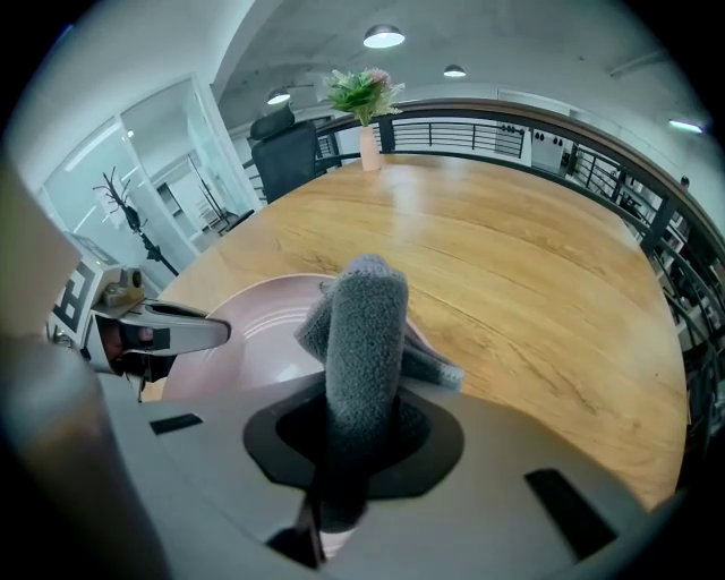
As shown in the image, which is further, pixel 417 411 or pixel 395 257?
pixel 395 257

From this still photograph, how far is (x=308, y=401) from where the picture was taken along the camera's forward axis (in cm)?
6.5

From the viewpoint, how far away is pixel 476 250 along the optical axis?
0.590 ft

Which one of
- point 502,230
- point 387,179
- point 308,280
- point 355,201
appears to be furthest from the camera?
point 387,179

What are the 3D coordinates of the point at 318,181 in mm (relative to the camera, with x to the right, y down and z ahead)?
(-139, -338, 491)

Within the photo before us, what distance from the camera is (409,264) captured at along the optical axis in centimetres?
18.5

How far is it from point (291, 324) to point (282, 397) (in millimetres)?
100

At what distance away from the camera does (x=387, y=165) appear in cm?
47.8

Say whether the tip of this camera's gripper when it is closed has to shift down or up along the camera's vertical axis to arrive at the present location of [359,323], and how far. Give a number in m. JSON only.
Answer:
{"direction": "up", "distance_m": 0.038}

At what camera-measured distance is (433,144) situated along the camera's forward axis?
3746 millimetres

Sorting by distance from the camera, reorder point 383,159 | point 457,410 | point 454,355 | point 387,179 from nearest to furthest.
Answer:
point 457,410, point 454,355, point 387,179, point 383,159

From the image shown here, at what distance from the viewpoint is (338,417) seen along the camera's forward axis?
6.7cm

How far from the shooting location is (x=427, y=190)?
30.5 centimetres

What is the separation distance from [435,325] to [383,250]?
0.112m

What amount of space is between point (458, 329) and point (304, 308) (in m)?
0.140

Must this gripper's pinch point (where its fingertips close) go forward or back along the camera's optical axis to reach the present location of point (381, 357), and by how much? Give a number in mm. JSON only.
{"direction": "back", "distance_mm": 38}

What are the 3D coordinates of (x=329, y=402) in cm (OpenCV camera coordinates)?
(-1.5, 5.5, 7.0)

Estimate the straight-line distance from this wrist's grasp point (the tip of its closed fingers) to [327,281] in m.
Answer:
0.077

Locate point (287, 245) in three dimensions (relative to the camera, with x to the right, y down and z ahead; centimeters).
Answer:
(-12.4, -6.8, 26.6)

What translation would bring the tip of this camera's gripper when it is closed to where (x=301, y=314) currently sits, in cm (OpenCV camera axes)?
(-5.1, -2.6, 5.1)

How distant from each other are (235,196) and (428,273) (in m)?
3.225

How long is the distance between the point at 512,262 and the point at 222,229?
436.6 cm

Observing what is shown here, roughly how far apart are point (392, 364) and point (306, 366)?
3.72 inches

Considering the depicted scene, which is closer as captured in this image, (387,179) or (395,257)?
(395,257)

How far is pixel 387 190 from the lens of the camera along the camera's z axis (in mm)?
332

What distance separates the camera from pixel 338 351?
0.069 metres

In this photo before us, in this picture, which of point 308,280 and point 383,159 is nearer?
point 308,280
